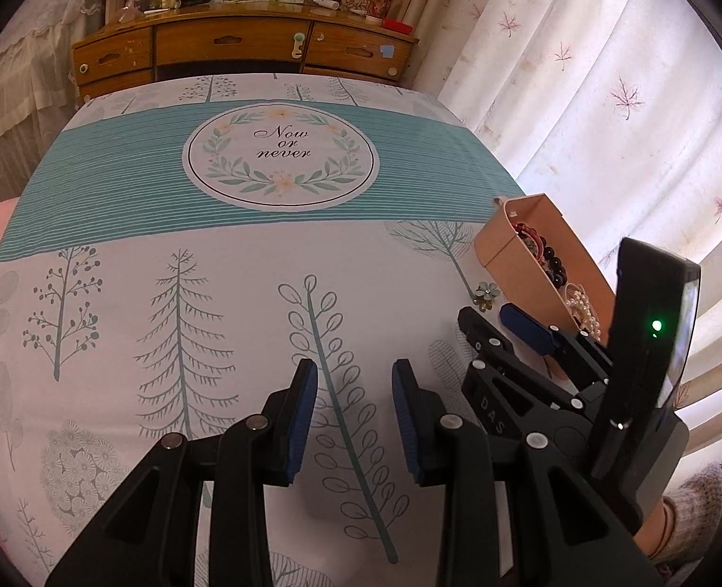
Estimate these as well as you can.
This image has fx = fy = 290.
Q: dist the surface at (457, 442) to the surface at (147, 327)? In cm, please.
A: 17.5 centimeters
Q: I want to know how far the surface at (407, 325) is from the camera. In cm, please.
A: 19.7 centimeters
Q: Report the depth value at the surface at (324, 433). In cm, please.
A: 14.7 centimeters
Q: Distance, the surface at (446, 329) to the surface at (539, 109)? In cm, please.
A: 55.1 centimeters
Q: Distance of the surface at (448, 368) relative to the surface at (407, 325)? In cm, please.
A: 4.1 centimeters
